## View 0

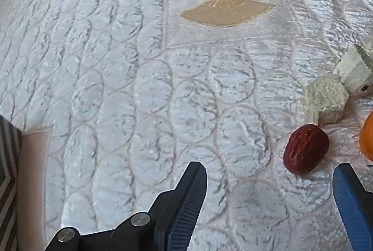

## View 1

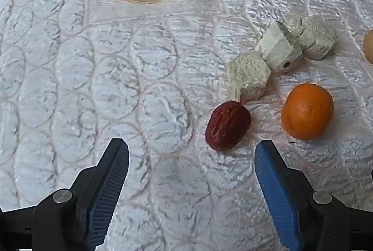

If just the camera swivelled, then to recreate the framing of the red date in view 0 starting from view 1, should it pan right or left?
Left.
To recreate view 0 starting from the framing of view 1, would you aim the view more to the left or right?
Left.
